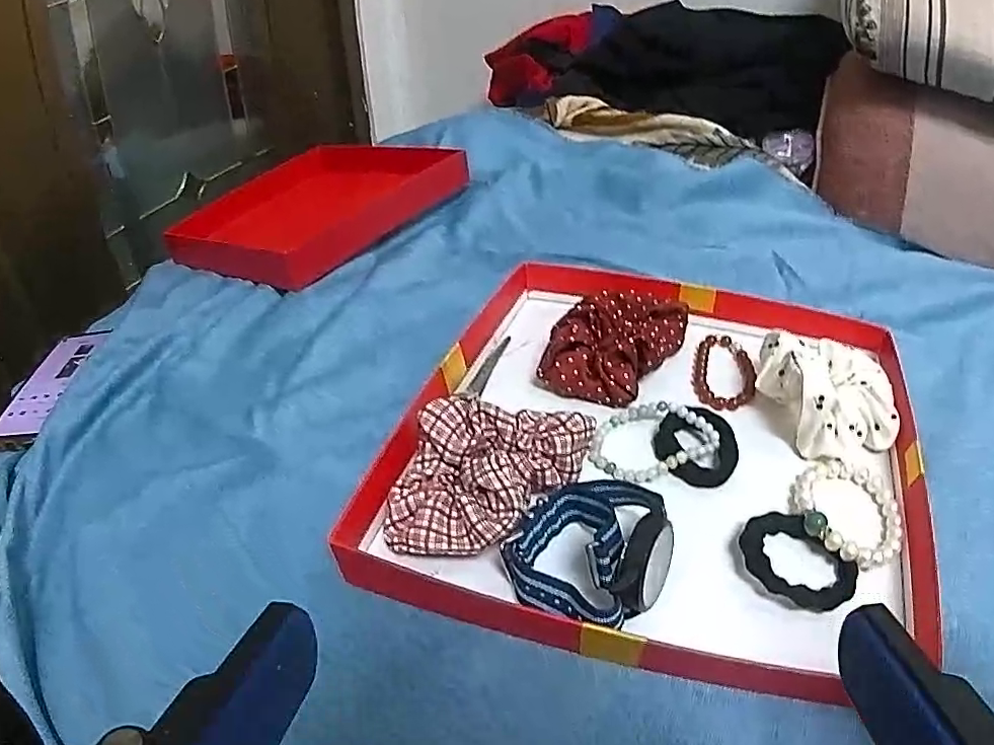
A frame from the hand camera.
[request] Held at the same distance in front of a wrist camera, which would block more of the view, the red scrunchie near (610, 338) or the tray near (711, 625)?
[reply] The tray
[request] Suppose the red scrunchie near (610, 338) gets the label 'larger item' and the tray near (711, 625) gets 'smaller item'. Is that labeling mistaken?
[reply] Yes
[request] Under the rule 'ignore the red scrunchie near (610, 338) unless it is the nearer of it and the blue striped wristwatch to the lens', is the red scrunchie near (610, 338) ignored?
[reply] Yes
[request] Imagine a barrier running down the right edge of the frame. Which would be nearer to it sideways, the cream scrunchie near (840, 392) or the red scrunchie near (610, 338)?
[reply] The cream scrunchie
[request] Which side of the frame, right or left, would you cut away to lose the blue striped wristwatch while keeping the cream scrunchie near (840, 392)?
[reply] Left
[request] Which wording, farther from or closer to, turns 'the red scrunchie near (610, 338) is ___ the lens than the blue striped wristwatch' into an incorrect statement?
[reply] Closer to
